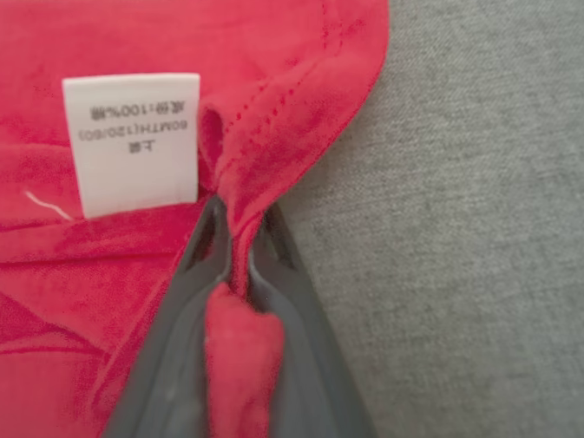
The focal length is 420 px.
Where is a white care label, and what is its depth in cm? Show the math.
Position in the image: (129, 111)
Endpoints: (130, 75), (139, 208)
Apparent span = √((139 - 130)² + (208 - 75)²) = 133 px
Physical span ≈ 3.1 cm
Depth = focal length × physical span / apparent span = 420 × 3.1 / 133 = 9.8 cm
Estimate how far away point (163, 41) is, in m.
0.129
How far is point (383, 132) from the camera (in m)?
0.104
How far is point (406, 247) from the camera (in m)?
0.091
